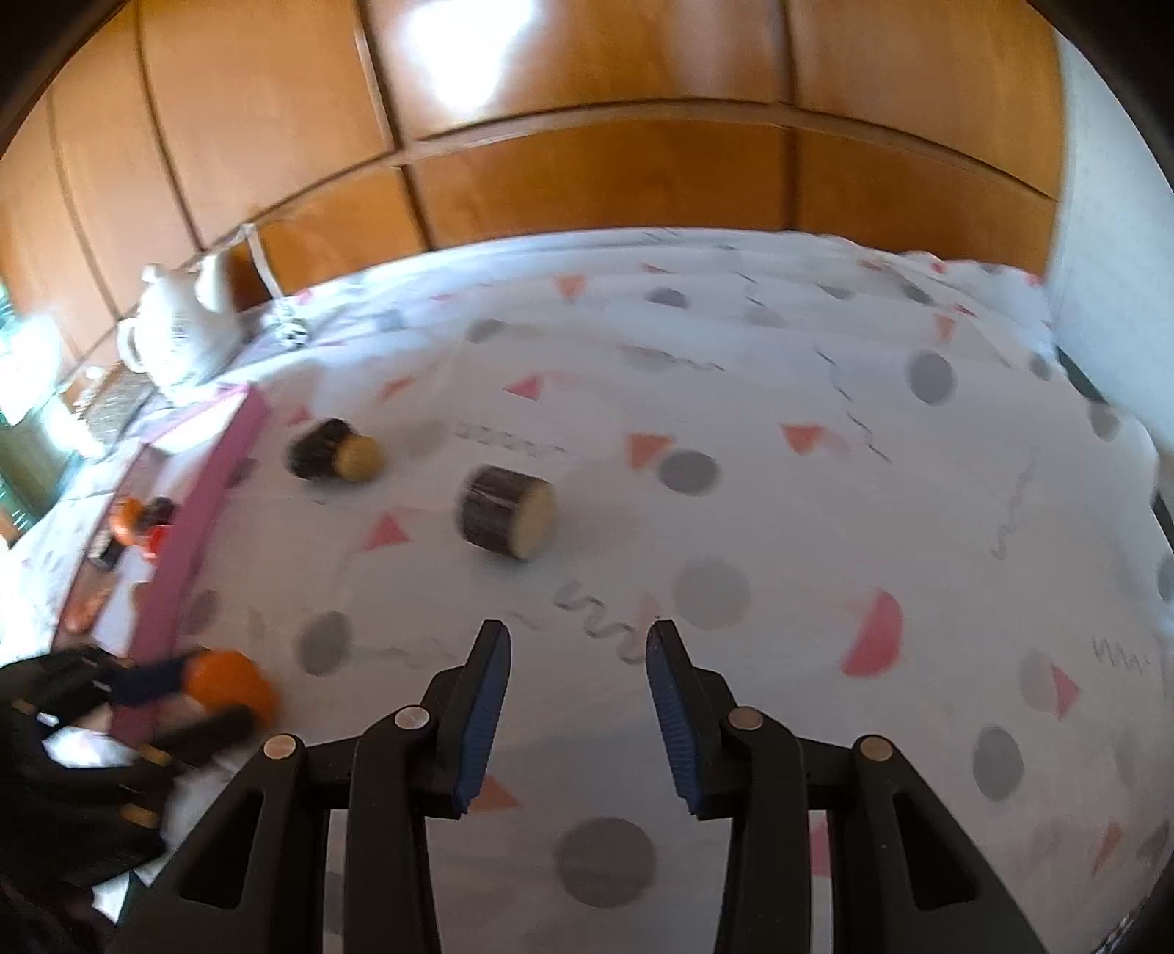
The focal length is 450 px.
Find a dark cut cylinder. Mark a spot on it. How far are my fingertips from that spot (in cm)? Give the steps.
Where the fingertips would meet: at (580, 636), depth: about 12.9 cm
Dark cut cylinder: at (507, 508), depth: about 17.1 cm
Ahead = object depth - fingertip depth = 17.1 - 12.9 = 4.2 cm
Right of the fingertips: about -2.7 cm
Down from the fingertips: about -3.8 cm
Straight-line distance = sqrt(ahead^2 + right^2 + down^2) = sqrt(4.2^2 + (-2.7)^2 + (-3.8)^2) = 6.3 cm
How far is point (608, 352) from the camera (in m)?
0.286
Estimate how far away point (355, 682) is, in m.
0.161
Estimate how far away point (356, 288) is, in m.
0.439
